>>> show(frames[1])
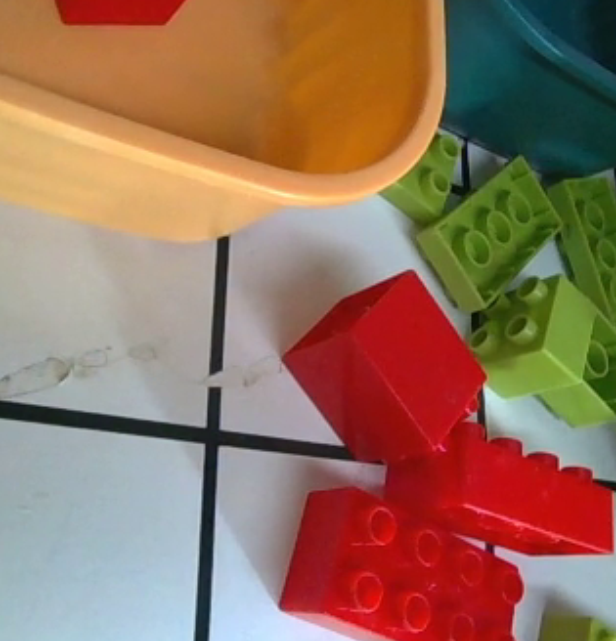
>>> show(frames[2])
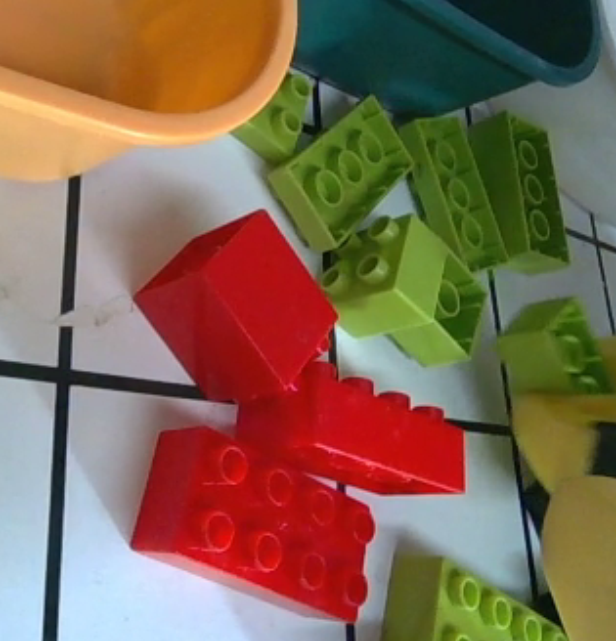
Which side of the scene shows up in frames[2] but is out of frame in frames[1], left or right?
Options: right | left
right

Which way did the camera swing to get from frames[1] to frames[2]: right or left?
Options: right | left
right

